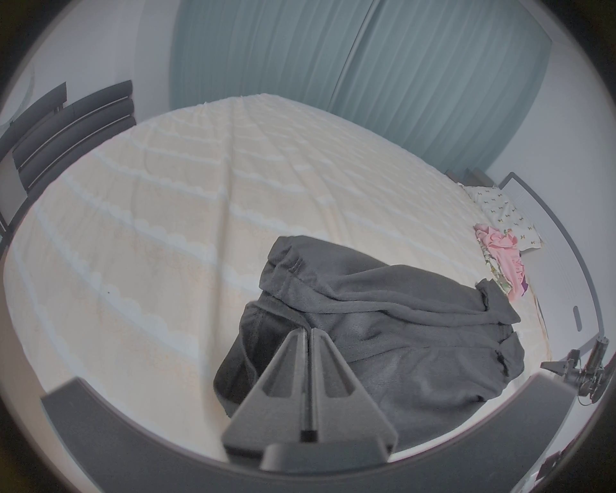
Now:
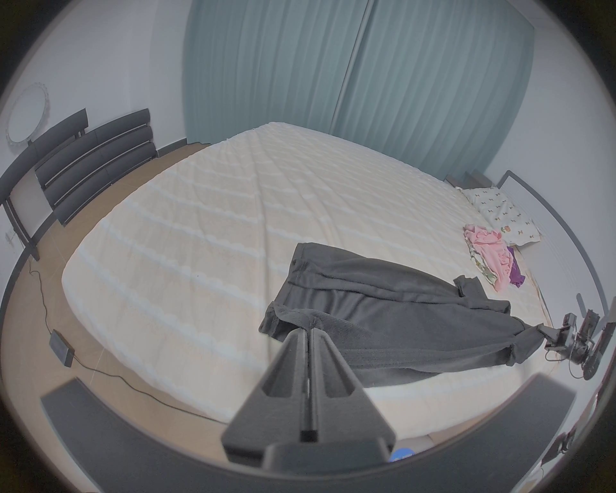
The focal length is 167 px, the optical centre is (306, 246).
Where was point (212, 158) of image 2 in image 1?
[180, 120]
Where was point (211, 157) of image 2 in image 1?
[179, 119]
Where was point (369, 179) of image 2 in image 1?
[376, 160]
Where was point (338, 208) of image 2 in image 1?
[342, 187]
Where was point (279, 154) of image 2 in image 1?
[266, 120]
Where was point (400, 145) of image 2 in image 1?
[402, 133]
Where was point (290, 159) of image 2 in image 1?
[280, 126]
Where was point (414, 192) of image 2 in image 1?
[423, 181]
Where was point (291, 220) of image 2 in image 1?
[273, 198]
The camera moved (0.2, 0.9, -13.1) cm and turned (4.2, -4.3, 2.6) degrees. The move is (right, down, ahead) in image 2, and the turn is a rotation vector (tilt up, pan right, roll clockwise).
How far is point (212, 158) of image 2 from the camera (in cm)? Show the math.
Same point in image 1: (180, 120)
Lens distortion: too large to triangulate
Depth ≈ 48.1 cm
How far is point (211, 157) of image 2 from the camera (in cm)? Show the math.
Same point in image 1: (179, 119)
Lens distortion: too large to triangulate
Depth ≈ 48.6 cm
